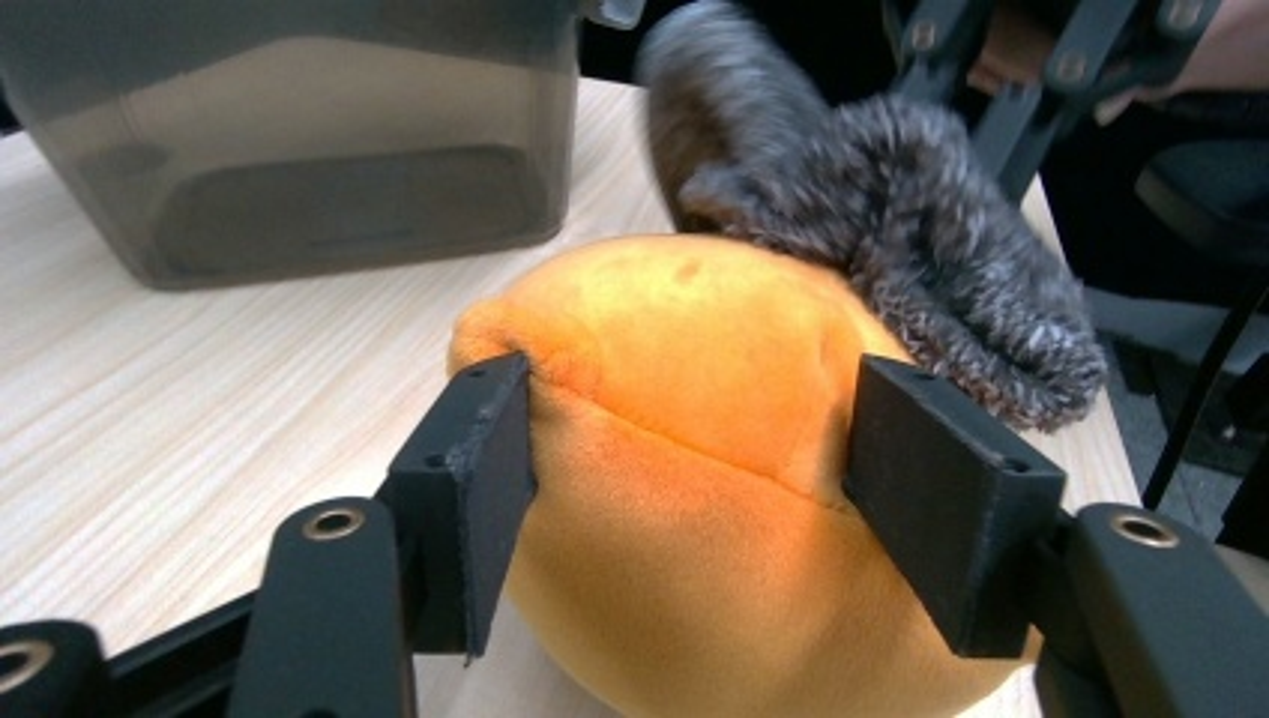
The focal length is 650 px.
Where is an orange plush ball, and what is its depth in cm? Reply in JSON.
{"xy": [674, 327], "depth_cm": 9.7}
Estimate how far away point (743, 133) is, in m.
0.136
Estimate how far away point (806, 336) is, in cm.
9.6
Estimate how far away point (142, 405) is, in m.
0.232
